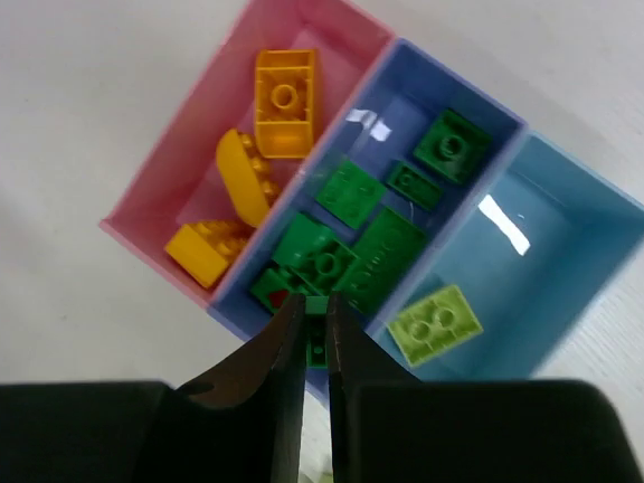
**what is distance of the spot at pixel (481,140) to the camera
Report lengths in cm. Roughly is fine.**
25 cm

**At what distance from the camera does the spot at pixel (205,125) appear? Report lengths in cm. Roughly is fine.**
26 cm

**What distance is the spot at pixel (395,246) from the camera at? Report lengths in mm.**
268 mm

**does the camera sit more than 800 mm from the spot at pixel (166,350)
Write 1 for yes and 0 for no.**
0

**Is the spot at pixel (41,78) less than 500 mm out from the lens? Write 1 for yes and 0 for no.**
1

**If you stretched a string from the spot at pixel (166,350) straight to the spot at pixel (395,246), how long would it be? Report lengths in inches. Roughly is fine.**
7 in

